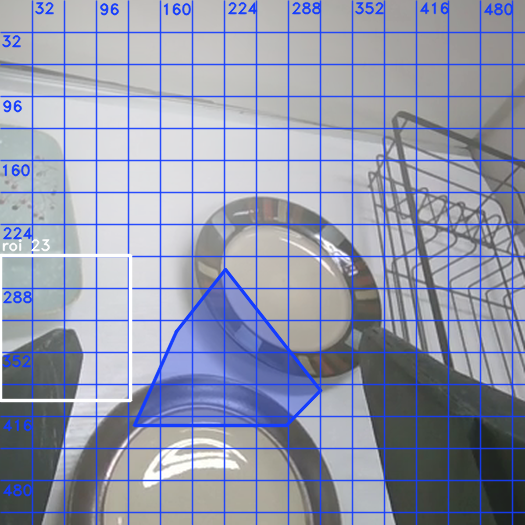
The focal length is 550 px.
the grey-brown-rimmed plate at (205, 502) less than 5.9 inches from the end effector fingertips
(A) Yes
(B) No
B

